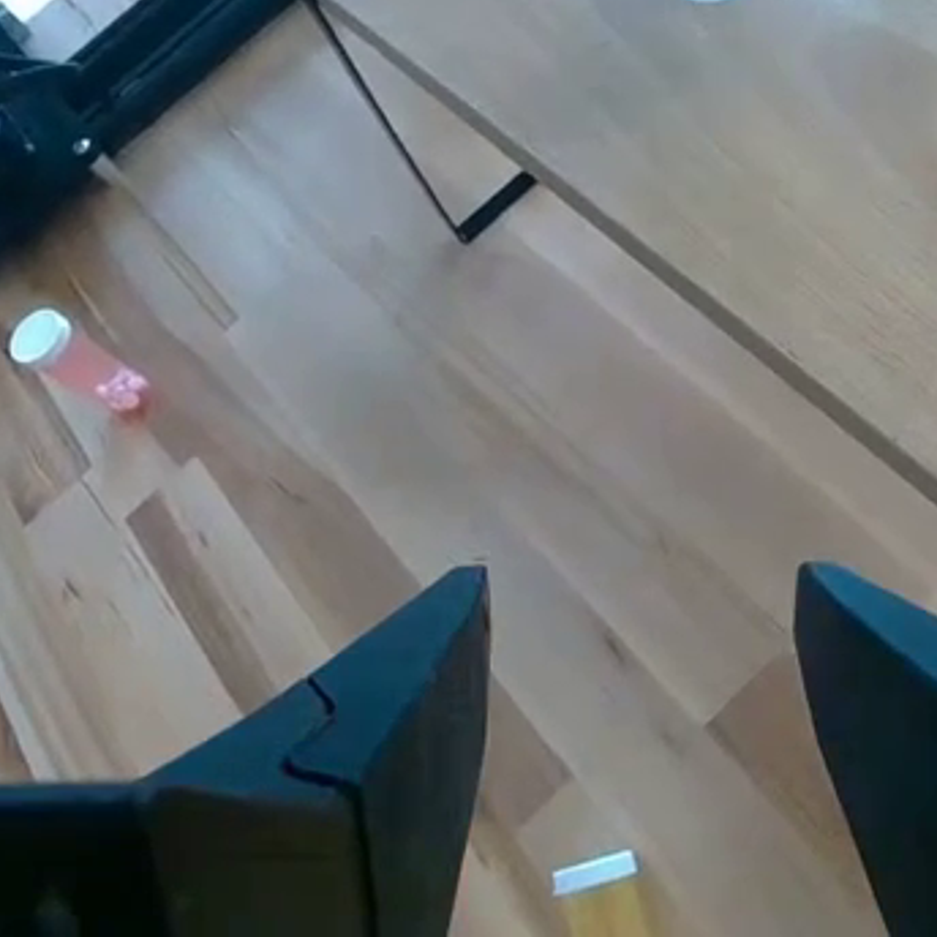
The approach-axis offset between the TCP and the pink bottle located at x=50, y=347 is 27.2cm.
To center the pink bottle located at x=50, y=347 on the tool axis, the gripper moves 23.7cm to the left and 3.7cm down.
